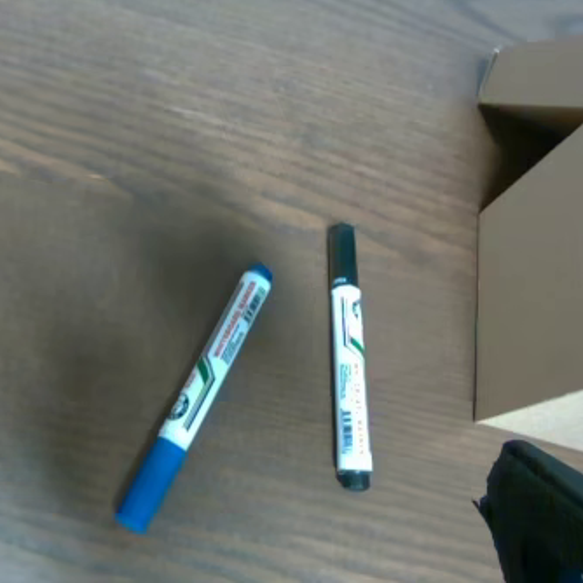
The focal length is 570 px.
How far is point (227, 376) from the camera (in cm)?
28.2
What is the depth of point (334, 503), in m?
0.266
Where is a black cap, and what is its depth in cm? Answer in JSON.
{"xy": [342, 233], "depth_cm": 31.9}
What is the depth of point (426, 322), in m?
0.318
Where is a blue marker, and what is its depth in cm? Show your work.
Pixel: (159, 468)
Opposite edges: (127, 527), (266, 269)
Size in pixels = sqrt((266 - 127)^2 + (527 - 269)^2) = 293 px
Actual size ≈ 13.7 cm
Depth = focal length * actual size / size in pixels = 570 * 13.7 / 293 = 26.7 cm
